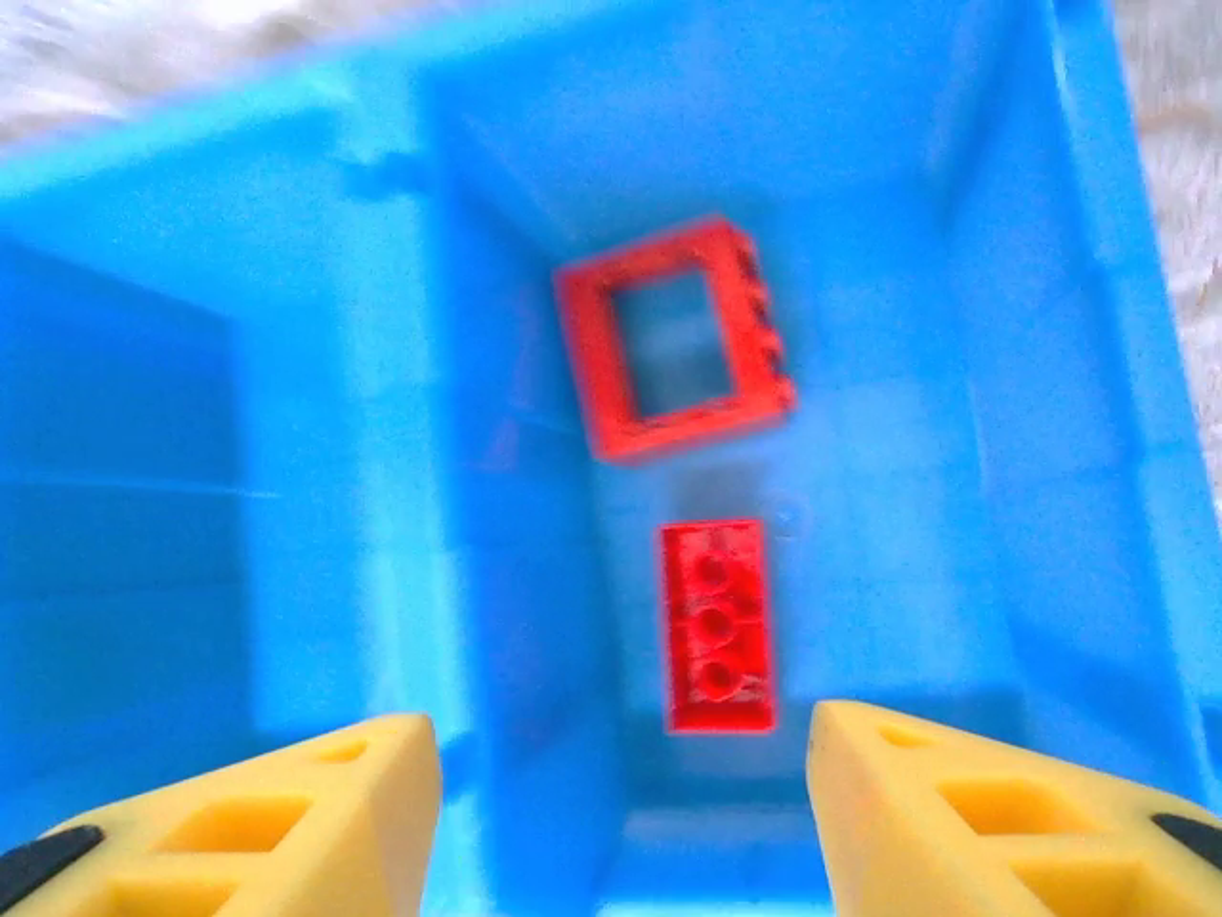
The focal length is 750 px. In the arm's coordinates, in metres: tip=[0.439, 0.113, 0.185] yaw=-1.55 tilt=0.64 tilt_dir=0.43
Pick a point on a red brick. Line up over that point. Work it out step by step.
Red brick: pixel (718, 627)
Where the gripper would land: (752, 636)
Gap right in the image ~ -0.010 m
Gap up in the image ~ 0.003 m
Image right, in the arm's axes = (cos(yaw), sin(yaw)) = (cos(-1.55), sin(-1.55)) = (0.021, -1.000)
Image up, in the arm's axes = (-sin(yaw), cos(yaw)) = (1.000, 0.021)
Move = gap right * image right + gap up * image up = -0.010 * (0.021, -1.000) + 0.003 * (1.000, 0.021) = (0.003, 0.010) m
New position = tip + move = (0.439, 0.113) + (0.003, 0.010) = (0.442, 0.123) m
Length of the move = sqrt(0.003**2 + 0.010**2) = 0.010 m
Lined up to begin with (within 0.02 m)? 0.010 < 0.02, so yes
